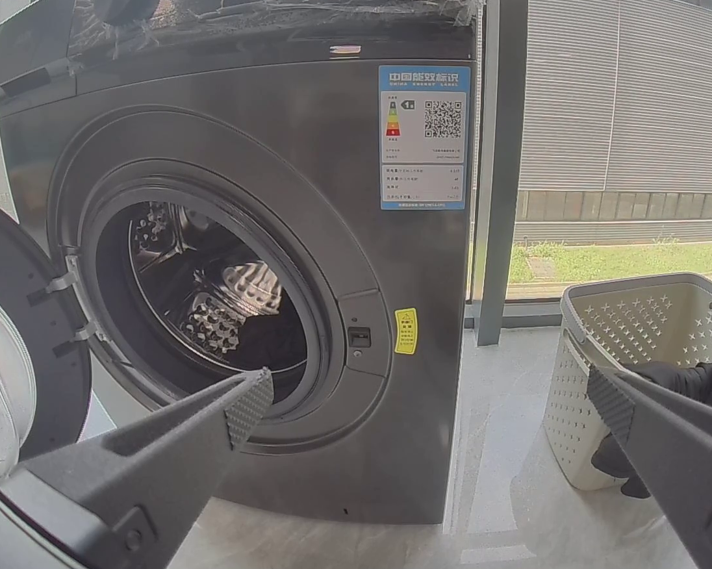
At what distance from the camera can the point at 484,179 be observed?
2.487 feet

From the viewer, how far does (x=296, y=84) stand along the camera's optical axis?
22.3 centimetres

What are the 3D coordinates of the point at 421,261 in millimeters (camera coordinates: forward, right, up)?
(282, 55, 19)

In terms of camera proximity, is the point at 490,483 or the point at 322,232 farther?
the point at 490,483

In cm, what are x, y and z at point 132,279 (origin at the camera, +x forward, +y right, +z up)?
(46.5, -32.7, -0.6)

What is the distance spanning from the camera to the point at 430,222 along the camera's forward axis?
262 millimetres

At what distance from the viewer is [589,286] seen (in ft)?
1.816

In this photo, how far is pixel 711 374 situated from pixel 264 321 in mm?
718

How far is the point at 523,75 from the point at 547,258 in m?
0.580

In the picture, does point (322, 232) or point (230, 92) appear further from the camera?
point (322, 232)

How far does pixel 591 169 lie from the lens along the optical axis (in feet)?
2.504

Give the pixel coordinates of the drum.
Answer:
(201, 304)

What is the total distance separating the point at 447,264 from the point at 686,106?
3.408 feet

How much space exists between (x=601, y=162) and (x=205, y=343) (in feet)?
3.422

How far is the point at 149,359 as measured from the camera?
0.464 meters

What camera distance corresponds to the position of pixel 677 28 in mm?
476

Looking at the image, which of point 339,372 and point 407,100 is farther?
point 339,372

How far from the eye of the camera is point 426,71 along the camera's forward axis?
0.662 ft
